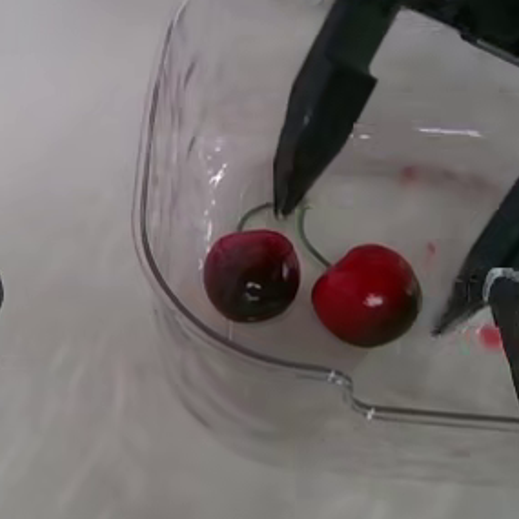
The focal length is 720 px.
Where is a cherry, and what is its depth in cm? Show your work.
Position in the image: (248, 266)
Edges: (204, 275), (299, 275)
Apparent size = 299 - 204 = 95 px
Physical size ≈ 3.0 cm
Depth = focal length * physical size / apparent size = 720 * 3.0 / 95 = 22.7 cm
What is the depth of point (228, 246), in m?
0.23
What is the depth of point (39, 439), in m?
0.21
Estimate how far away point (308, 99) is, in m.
0.21
